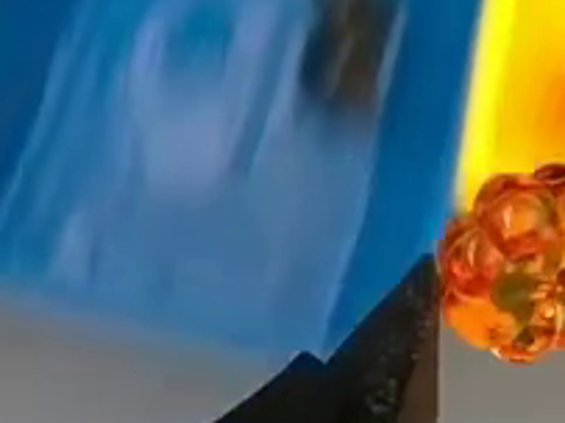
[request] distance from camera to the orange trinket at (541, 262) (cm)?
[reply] 9.8 centimeters
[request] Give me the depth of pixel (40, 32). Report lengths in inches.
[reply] 9.0 inches
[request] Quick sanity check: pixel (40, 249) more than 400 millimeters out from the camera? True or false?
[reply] false
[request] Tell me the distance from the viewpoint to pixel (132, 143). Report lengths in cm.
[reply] 23.2 centimeters
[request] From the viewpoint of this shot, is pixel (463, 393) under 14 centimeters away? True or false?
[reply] false
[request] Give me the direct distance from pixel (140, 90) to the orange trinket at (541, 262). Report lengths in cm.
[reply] 15.7 centimeters
